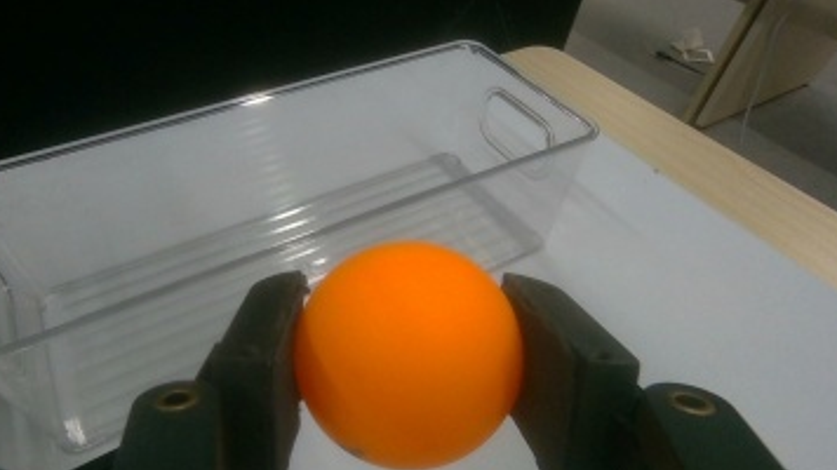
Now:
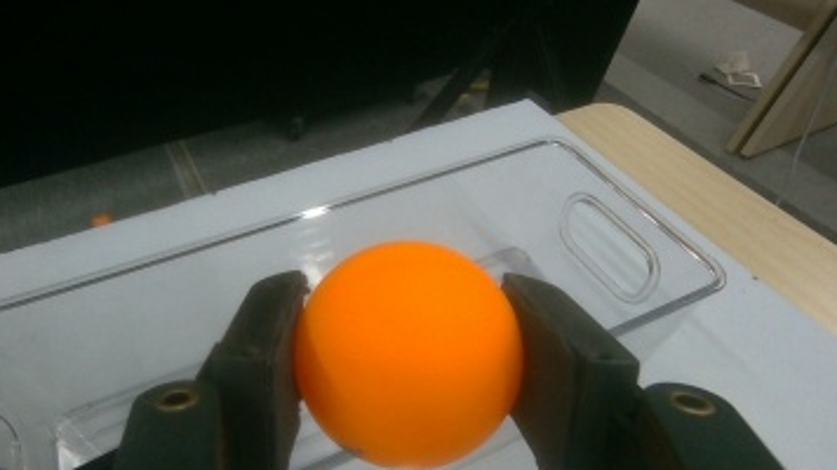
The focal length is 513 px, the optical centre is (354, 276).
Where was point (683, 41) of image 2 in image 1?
[640, 21]
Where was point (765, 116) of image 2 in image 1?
[715, 86]
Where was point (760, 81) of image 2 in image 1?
[712, 55]
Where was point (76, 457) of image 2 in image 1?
[60, 321]
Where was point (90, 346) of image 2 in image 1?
[68, 220]
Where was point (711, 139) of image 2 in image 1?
[668, 112]
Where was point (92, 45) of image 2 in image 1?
[62, 32]
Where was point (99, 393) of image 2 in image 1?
[79, 273]
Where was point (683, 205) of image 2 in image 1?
[602, 123]
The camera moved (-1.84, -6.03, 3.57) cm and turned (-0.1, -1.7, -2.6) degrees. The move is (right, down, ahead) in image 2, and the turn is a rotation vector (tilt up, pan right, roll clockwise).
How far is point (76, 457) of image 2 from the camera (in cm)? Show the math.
Same point in image 1: (60, 321)
Lens distortion: small
Corrected for the turn = (60, 321) rotated by (0.1, 1.7, 2.6) degrees = (78, 307)
Parallax in y = 307 - 457 = -150 px
Pixels from centre = 307 - 276 = 31 px
Depth = (focal length · move down - pixels from centre · move ahead) / parallax = (513 · (-6.03) - 31 · 3.57) / (-150) = (-3093.39 - 110.67) / (-150) = -3204.06 / (-150) = 21.4 cm
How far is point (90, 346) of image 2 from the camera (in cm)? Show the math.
Same point in image 1: (68, 220)
Lens distortion: small
Corrected for the turn = (68, 220) rotated by (0.1, 1.7, 2.6) degrees = (90, 208)
Parallax in y = 208 - 346 = -138 px
Pixels from centre = 208 - 276 = -68 px
Depth = (focal length · move down - pixels from centre · move ahead) / parallax = (513 · (-6.03) - (-68) · 3.57) / (-138) = (-3093.39 - (-242.76)) / (-138) = -2850.63 / (-138) = 20.7 cm
